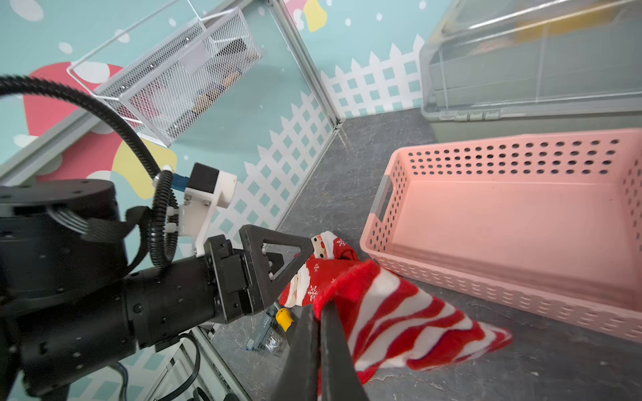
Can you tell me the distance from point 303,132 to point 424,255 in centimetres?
53.9

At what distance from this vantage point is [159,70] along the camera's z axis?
322 mm

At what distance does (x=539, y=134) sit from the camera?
1.031 feet

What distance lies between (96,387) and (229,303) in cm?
49.7

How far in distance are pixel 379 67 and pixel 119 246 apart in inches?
26.94

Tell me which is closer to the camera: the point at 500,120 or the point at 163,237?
the point at 163,237

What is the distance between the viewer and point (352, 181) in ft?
1.890

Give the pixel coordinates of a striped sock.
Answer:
[400,322]

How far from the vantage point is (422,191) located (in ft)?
1.466

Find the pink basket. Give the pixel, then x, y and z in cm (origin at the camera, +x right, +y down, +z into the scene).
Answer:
[487,288], at (20.3, 10.4, 26.5)

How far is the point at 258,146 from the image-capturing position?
2.096ft

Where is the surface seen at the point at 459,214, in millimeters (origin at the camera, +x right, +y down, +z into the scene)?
(246, 32, 382)

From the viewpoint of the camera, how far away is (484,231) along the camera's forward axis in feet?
1.137

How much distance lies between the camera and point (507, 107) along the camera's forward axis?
0.328 metres

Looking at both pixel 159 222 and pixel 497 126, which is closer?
pixel 159 222

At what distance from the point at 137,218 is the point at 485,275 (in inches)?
15.96

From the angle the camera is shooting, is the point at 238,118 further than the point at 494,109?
Yes

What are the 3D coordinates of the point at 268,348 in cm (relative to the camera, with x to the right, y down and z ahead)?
(-8.4, 25.3, 39.3)

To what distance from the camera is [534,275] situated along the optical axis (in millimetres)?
288
